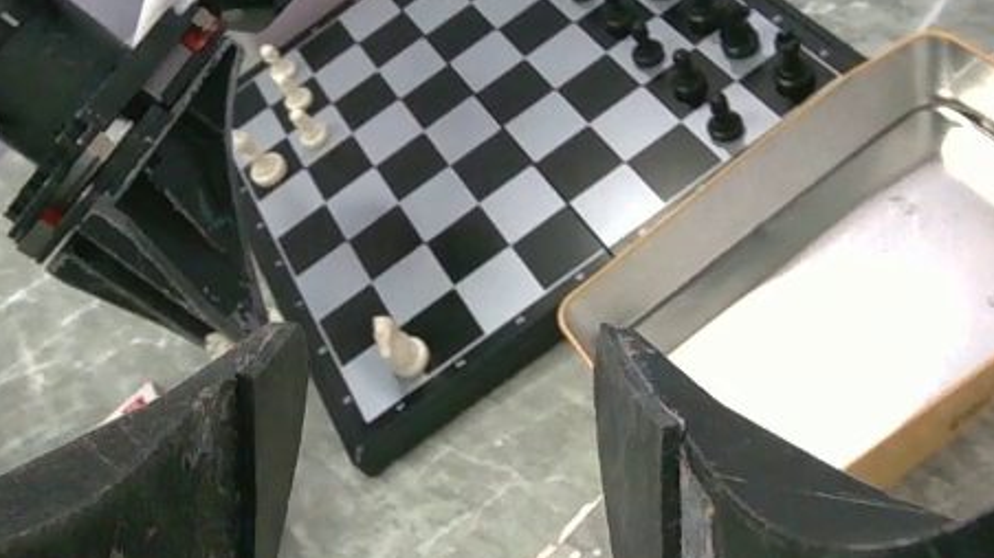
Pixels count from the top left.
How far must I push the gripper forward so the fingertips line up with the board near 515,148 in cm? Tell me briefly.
The board: 24.9 centimeters.
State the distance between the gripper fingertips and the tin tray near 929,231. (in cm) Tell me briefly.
Something like 29.2 centimeters.
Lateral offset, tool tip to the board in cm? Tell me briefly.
About 2.0 centimeters right.
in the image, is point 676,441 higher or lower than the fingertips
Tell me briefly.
Point 676,441 is lower in the image.
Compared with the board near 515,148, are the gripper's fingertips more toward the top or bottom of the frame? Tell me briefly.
The gripper's fingertips are closer to the bottom edge than the board near 515,148.
